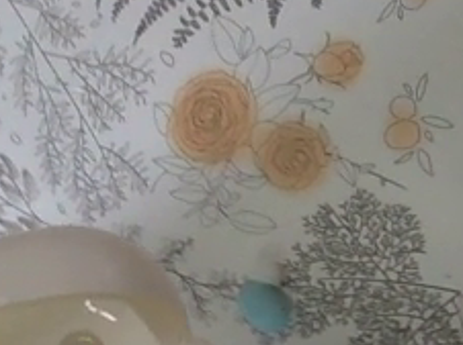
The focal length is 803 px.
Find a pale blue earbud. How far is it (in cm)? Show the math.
Pixel: (265, 306)
Endpoints: (253, 259), (273, 334)
Apparent size = √((273 - 253)² + (334 - 259)²) = 78 px
Physical size ≈ 3.1 cm
Depth = focal length × physical size / apparent size = 803 × 3.1 / 78 = 31.9 cm
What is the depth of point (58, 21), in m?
0.39
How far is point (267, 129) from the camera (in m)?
0.32
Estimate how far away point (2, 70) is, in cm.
40.9
